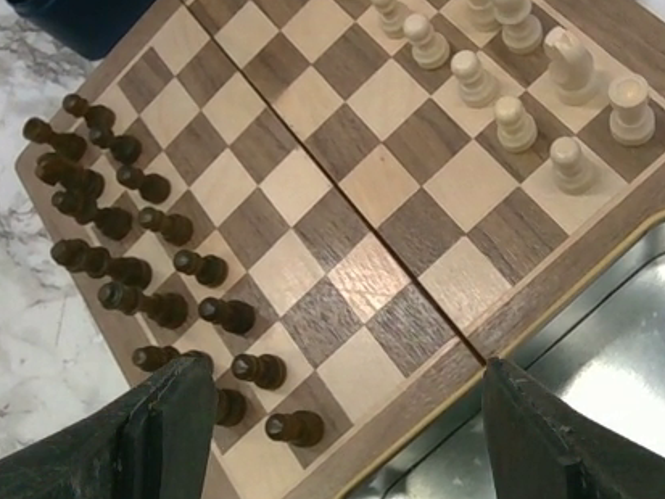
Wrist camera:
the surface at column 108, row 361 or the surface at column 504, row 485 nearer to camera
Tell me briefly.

Looks like the surface at column 504, row 485.

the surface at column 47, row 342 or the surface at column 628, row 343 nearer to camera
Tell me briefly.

Looks like the surface at column 628, row 343.

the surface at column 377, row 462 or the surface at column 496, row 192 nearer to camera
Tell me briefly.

Looks like the surface at column 377, row 462.

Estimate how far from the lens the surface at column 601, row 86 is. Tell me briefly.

Roughly 11.1 inches.

